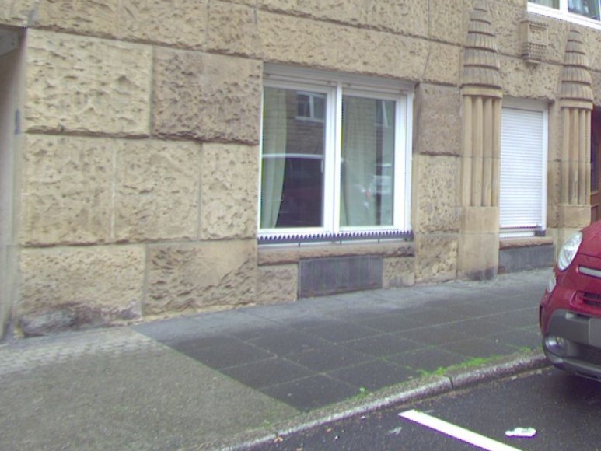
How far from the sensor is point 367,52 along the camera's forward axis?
7856 mm

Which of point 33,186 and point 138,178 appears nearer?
point 33,186

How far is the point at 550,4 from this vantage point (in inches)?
401

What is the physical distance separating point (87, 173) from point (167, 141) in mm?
715

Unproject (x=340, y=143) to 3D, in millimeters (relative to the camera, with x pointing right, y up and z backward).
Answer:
(418, 818, -7946)

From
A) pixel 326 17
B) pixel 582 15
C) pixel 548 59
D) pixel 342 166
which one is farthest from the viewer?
pixel 582 15

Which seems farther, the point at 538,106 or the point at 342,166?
the point at 538,106

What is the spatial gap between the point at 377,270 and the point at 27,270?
3.52 m

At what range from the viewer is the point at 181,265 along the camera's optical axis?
22.5 ft

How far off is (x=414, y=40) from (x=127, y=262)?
3.80 meters

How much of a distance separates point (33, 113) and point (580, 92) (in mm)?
6784

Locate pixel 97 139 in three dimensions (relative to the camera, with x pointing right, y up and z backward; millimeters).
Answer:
(-1606, 674, -6385)

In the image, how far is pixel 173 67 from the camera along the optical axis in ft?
21.9

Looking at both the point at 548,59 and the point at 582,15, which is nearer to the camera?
the point at 548,59

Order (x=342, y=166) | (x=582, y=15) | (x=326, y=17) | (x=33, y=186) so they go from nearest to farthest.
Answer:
(x=33, y=186) < (x=326, y=17) < (x=342, y=166) < (x=582, y=15)

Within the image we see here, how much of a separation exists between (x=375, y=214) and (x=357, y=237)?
0.99 metres

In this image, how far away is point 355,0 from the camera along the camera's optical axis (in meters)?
7.72

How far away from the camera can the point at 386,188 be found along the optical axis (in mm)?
8907

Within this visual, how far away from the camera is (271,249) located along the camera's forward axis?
291 inches

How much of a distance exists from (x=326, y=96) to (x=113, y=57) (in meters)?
2.34

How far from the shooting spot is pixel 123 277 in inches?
259

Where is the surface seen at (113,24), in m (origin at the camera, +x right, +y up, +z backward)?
(-1.51, 1.58, -6.38)

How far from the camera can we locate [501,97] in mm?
8979
